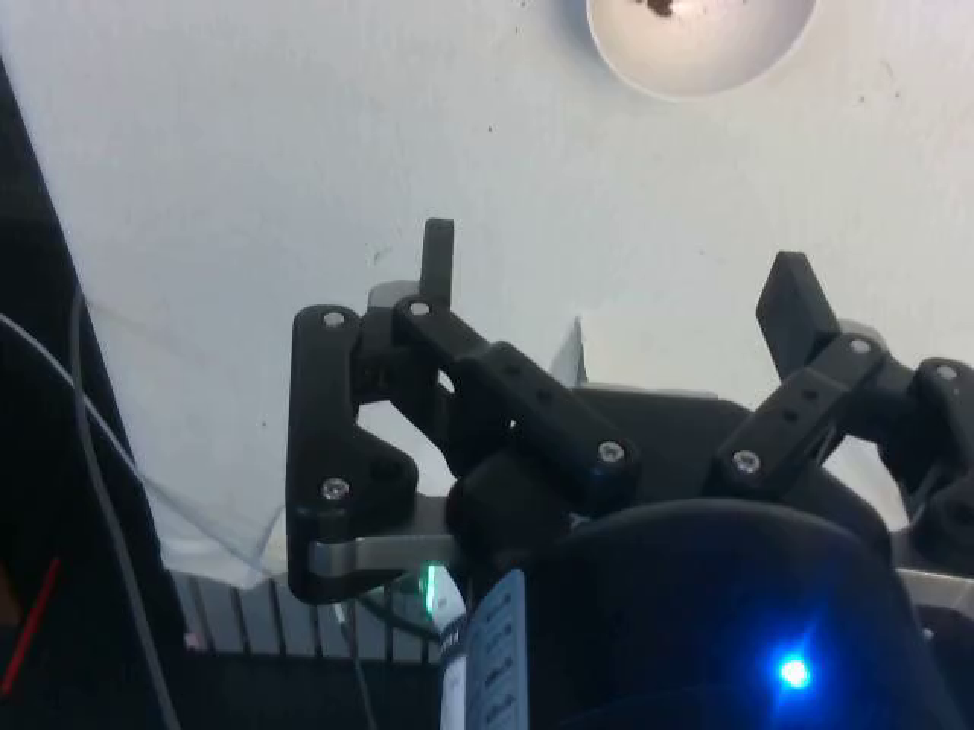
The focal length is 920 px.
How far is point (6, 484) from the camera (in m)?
1.114
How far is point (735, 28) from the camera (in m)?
0.523
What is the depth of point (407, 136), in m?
0.598
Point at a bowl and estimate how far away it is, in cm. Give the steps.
Pixel: (700, 37)
Edge pixels: (597, 49), (790, 49)
Span in the image = 790 - 597 = 193 px
Physical span ≈ 10.2 cm
Distance = focal length · physical span / span in the image = 920 · 10.2 / 193 = 48.6 cm
